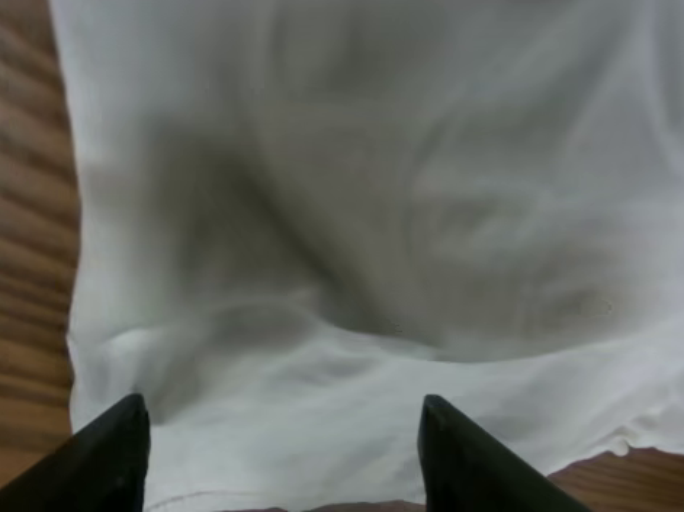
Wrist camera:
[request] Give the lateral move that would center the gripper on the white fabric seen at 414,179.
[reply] right by 2.3 cm
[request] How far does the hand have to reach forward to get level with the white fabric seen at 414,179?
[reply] 1.0 cm
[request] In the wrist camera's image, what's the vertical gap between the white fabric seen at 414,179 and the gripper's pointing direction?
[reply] up by 4.7 cm
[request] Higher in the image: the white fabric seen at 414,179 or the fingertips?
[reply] the white fabric seen at 414,179
